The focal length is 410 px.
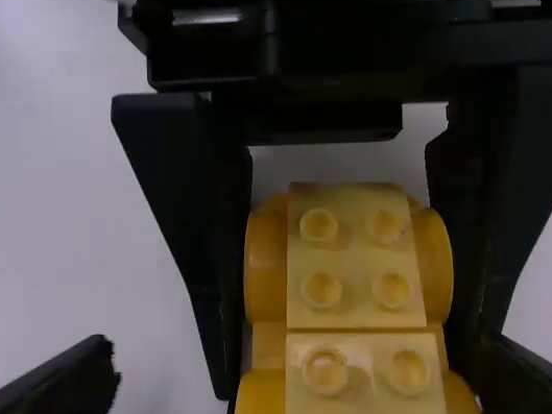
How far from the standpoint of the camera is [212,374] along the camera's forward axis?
11.3 cm

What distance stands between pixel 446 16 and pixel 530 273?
0.335 feet

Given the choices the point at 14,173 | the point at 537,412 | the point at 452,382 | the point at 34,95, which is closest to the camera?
the point at 537,412

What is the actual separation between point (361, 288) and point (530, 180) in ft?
0.142

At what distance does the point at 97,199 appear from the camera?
6.22 inches

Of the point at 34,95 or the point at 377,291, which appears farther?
the point at 34,95

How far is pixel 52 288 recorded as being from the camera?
14.0cm

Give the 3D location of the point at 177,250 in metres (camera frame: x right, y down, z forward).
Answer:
(-0.023, 0.010, 0.097)

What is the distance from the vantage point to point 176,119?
83mm

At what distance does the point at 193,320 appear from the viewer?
13.4 centimetres

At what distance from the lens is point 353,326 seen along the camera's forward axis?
9.2cm

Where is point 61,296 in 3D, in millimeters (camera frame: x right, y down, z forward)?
(-72, 30, 139)

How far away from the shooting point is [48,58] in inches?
7.88

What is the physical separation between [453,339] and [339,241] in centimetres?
4.4

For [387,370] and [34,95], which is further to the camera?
[34,95]

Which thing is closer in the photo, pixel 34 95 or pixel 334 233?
pixel 334 233

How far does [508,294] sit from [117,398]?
0.112 metres

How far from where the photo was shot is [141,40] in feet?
0.288

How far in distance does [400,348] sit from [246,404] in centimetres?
3.7

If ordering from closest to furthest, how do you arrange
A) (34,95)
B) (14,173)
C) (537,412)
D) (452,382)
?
(537,412), (452,382), (14,173), (34,95)

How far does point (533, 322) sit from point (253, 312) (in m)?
0.094

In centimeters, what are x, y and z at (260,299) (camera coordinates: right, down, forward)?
(-0.4, 2.4, 10.5)

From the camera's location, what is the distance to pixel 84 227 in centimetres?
15.2
